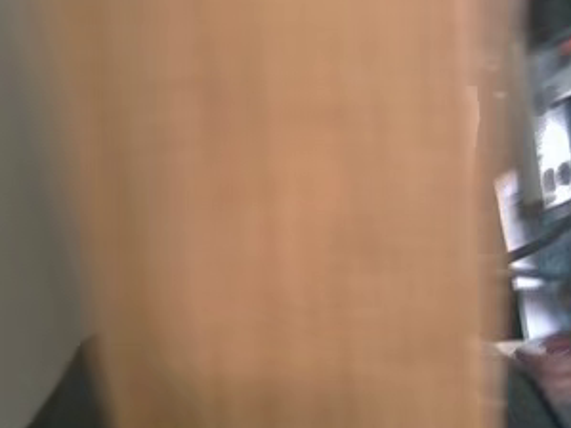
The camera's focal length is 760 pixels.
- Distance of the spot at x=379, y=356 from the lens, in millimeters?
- 58 millimeters.
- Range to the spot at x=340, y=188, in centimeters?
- 5.7 centimeters.
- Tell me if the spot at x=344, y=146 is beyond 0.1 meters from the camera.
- Nope.
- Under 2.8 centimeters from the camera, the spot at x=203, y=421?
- Nope.
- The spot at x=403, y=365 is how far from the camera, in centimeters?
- 5.8 centimeters.
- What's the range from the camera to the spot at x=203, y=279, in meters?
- 0.056 meters.
